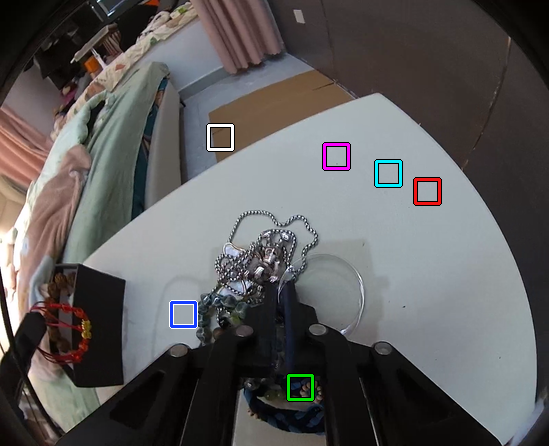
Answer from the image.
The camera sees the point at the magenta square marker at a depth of 15.0 cm.
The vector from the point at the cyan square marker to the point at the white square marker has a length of 94.7 cm.
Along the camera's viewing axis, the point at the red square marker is 11.9 cm out.
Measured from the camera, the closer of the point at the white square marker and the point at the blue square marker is the point at the blue square marker.
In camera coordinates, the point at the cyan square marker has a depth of 13.3 cm.
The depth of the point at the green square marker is 9.3 cm.
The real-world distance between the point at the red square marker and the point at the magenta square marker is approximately 7.3 cm.
